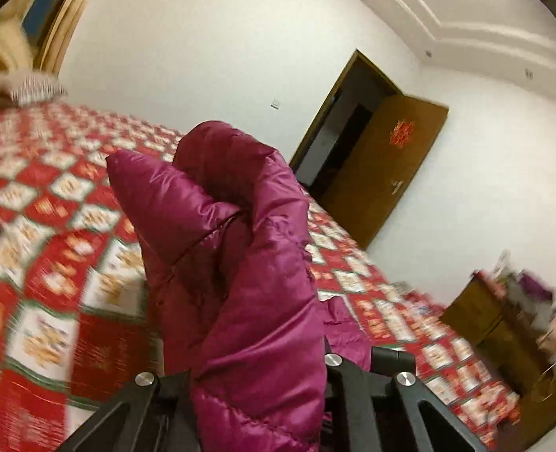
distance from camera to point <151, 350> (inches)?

roughly 8.3 inches

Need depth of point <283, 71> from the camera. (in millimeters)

roughly 1988 millimeters

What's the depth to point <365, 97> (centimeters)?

roughly 282.8 centimeters

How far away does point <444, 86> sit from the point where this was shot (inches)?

roughly 79.6 inches

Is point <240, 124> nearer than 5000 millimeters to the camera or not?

yes

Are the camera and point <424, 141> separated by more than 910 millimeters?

yes

